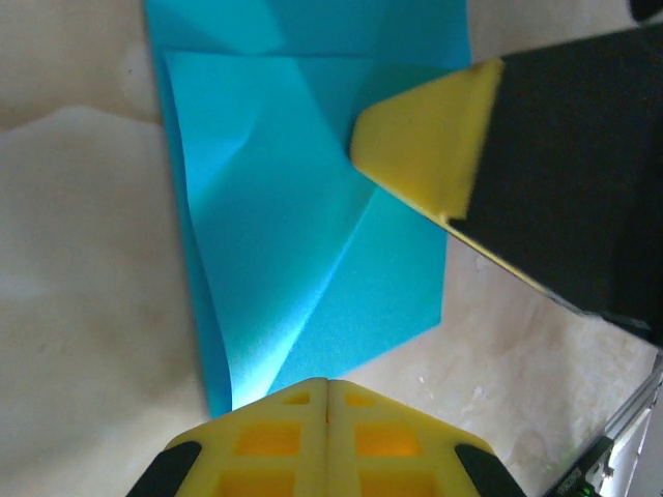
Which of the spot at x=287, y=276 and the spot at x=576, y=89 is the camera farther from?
spot at x=287, y=276

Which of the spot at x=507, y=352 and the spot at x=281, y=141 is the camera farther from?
spot at x=507, y=352

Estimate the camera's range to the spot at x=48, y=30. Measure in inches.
2.6

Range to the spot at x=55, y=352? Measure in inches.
3.1

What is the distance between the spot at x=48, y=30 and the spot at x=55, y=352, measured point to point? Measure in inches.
2.3

